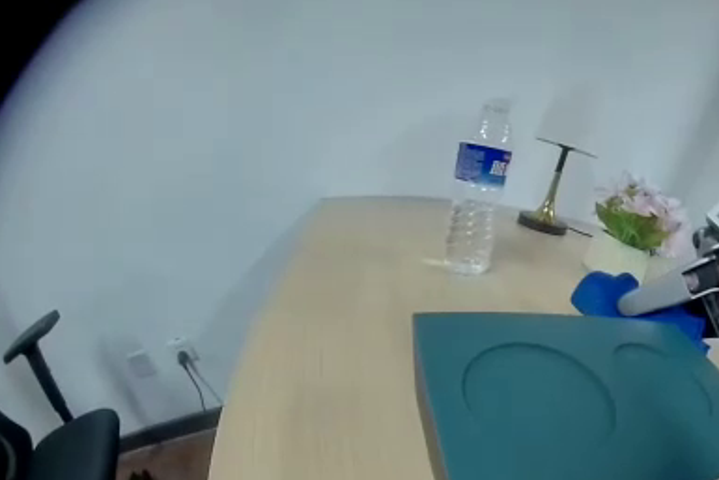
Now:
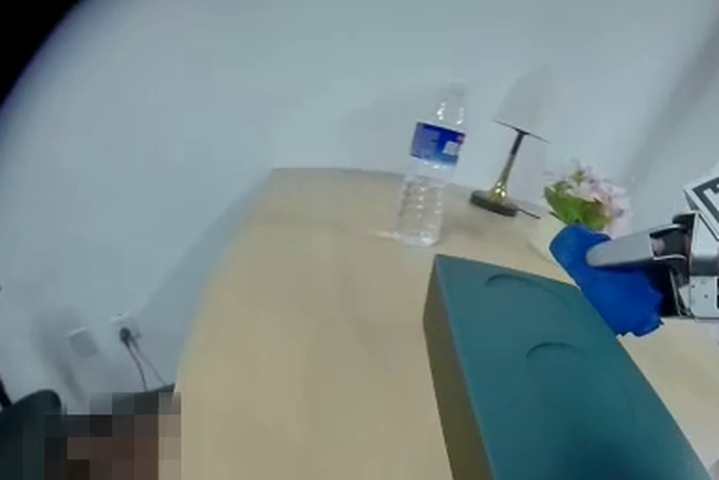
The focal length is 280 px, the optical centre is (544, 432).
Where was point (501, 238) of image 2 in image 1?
[553, 259]
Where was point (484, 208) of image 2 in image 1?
[533, 228]
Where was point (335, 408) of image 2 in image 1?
[389, 469]
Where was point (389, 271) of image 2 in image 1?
[441, 304]
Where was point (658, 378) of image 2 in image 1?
out of view
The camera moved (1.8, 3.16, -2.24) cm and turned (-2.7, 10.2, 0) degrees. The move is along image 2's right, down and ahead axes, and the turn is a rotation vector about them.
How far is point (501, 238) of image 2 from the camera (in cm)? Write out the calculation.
Same point in image 1: (553, 259)
Lens distortion: too large to triangulate
Depth by eye ≈ 49.2 cm
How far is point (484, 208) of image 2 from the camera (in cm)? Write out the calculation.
Same point in image 1: (533, 228)
Lens distortion: too large to triangulate
Depth by eye ≈ 59.6 cm
